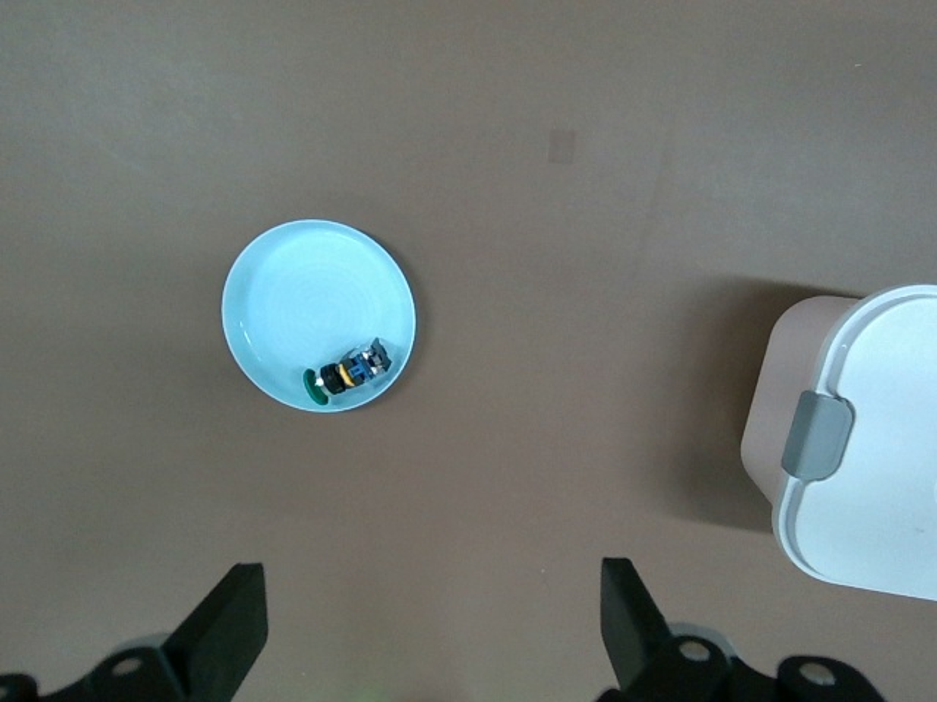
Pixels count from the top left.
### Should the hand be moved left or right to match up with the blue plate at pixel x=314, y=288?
Left, as far as I can tell.

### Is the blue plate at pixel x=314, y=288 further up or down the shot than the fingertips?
The blue plate at pixel x=314, y=288 is further up in the shot.

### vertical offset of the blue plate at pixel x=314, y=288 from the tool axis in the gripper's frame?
The gripper should go 9.4 centimetres up.

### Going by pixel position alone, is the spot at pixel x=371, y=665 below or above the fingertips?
In the photo, the spot at pixel x=371, y=665 is below the fingertips.

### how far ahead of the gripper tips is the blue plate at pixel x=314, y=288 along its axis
Looks like 39.0 centimetres.

